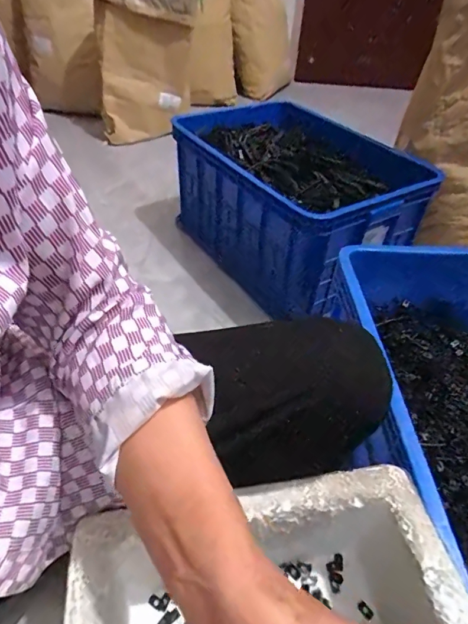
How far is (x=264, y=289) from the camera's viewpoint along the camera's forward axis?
1.004 meters

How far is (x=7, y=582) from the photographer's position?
278mm

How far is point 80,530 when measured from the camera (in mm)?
322

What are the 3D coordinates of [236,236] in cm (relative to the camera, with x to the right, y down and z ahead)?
(0.6, -18.4, 103.2)

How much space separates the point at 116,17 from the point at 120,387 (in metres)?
1.559

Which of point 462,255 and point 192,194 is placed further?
point 192,194

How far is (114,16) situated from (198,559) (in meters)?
1.669

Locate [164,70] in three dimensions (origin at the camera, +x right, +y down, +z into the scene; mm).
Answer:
(-245, -854, 1492)

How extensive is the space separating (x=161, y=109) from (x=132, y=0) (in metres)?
0.334

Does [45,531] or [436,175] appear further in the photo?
[436,175]

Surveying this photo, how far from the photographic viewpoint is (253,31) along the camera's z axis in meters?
1.897

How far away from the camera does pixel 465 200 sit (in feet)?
3.265

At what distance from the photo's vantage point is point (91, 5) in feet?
4.580

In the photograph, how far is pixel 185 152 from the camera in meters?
1.090

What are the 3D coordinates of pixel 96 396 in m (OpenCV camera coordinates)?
(-0.091, 0.056, 0.280)

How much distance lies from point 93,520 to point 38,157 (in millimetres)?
263

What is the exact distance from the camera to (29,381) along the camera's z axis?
33.5cm

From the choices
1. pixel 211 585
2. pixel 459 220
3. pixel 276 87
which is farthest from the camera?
pixel 276 87

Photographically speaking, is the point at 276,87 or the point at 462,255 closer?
the point at 462,255

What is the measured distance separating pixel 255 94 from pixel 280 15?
0.324m

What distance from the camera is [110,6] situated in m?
1.394

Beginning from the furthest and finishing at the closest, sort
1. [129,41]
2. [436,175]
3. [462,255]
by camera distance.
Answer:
[129,41] > [436,175] > [462,255]
